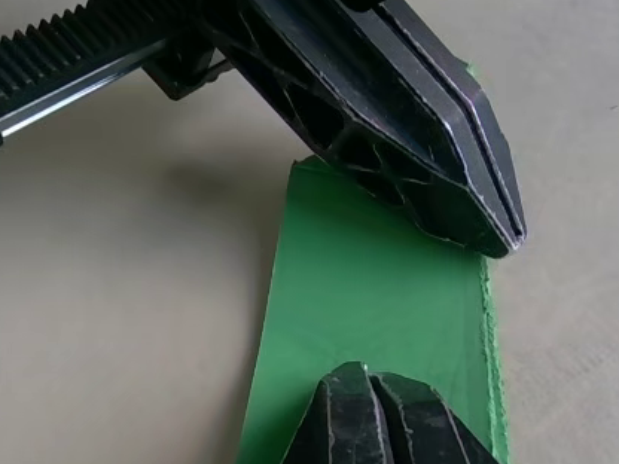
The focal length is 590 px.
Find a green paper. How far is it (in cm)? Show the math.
Location: (369, 290)
Endpoints: (262, 337), (500, 383)
Size in pixels = √((500 − 262)² + (383 − 337)²) = 242 px
True size ≈ 4.6 cm
Depth = focal length × true size ÷ size in pixels = 590 × 4.6 ÷ 242 = 11.2 cm
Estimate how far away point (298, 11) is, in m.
0.102
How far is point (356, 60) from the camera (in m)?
0.105
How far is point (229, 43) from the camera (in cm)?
10.9
